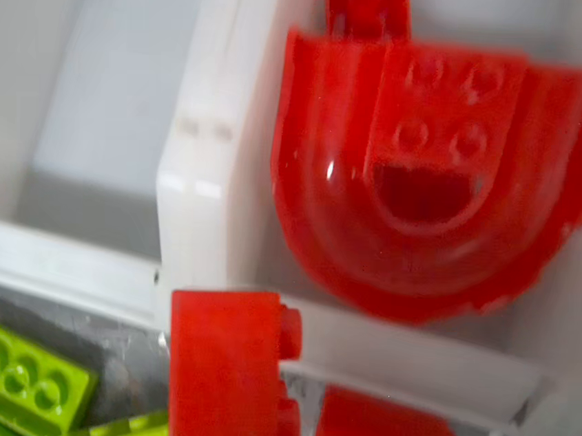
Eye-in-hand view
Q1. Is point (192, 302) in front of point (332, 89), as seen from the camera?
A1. yes

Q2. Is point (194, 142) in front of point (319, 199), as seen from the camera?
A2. yes

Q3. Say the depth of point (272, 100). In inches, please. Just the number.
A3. 5.7

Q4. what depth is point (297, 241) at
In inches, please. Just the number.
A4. 6.0

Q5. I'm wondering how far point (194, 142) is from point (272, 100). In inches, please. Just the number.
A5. 1.3

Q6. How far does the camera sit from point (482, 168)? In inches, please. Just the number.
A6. 5.7

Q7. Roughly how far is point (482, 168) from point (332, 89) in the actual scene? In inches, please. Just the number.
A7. 1.9

